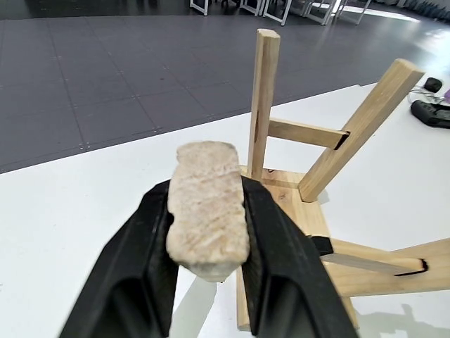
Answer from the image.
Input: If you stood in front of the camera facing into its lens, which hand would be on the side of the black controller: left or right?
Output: Left
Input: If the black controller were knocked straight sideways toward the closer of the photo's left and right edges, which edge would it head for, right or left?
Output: Right
